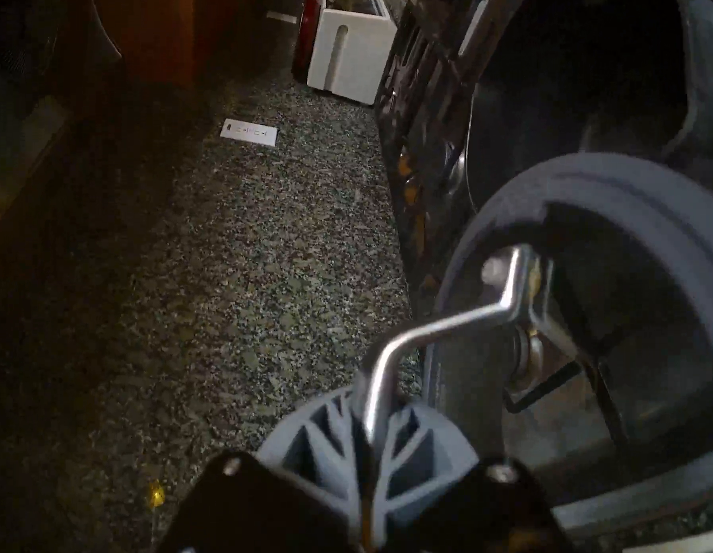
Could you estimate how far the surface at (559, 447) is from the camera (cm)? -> Approximately 25.3 cm.
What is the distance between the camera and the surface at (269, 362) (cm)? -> Approximately 49.9 cm.
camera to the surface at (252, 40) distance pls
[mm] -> Approximately 1107 mm.
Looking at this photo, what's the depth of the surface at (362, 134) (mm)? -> Approximately 919 mm.
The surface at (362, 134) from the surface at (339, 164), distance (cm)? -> Approximately 15.4 cm.
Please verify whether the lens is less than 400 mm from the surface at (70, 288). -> No.
